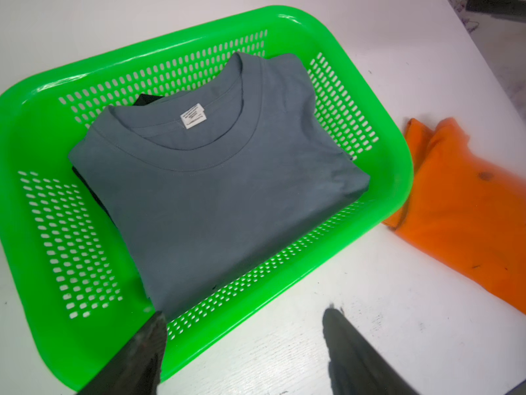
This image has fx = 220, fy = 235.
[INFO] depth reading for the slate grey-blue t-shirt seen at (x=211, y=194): 25.0 cm
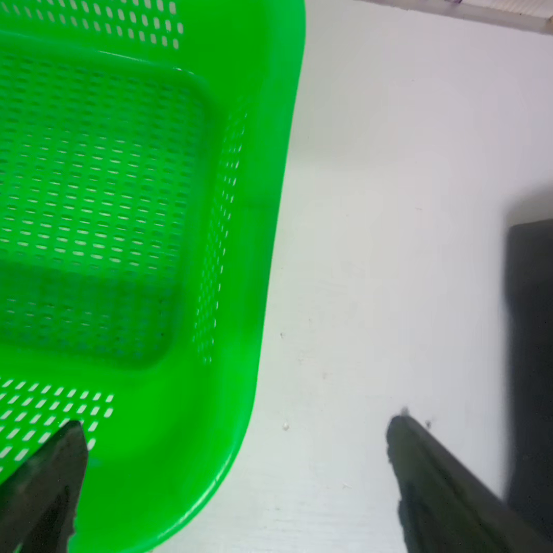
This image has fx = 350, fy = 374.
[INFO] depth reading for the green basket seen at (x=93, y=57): 23.2 cm
